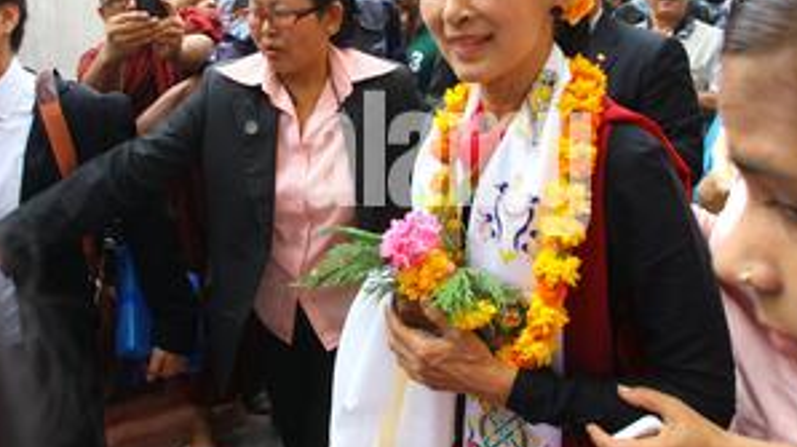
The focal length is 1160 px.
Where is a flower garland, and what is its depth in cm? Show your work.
Pixel: (549, 218)
Edges: (498, 357), (571, 60)
Apparent span = √((571 - 498)² + (357 - 60)²) = 306 px
Actual span ≈ 30.9 cm
Depth = focal length · actual span / apparent span = 1160 · 30.9 / 306 = 117.1 cm
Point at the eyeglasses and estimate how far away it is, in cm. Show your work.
Pixel: (276, 14)
Edges: (247, 14), (319, 9)
Apparent span = √((319 - 247)² + (14 - 9)²) = 72 px
Actual span ≈ 10.7 cm
Depth = focal length · actual span / apparent span = 1160 · 10.7 / 72 = 172.4 cm
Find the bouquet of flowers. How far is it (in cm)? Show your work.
Pixel: (423, 277)
Edges: (335, 247), (525, 317)
Apparent span = √((525 - 335)² + (317 - 247)²) = 202 px
Actual span ≈ 20.8 cm
Depth = focal length · actual span / apparent span = 1160 · 20.8 / 202 = 119.4 cm
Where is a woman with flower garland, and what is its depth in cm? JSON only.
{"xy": [536, 239], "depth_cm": 120.8}
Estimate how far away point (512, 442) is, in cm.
123.2
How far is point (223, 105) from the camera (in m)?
1.648
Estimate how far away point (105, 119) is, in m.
1.670
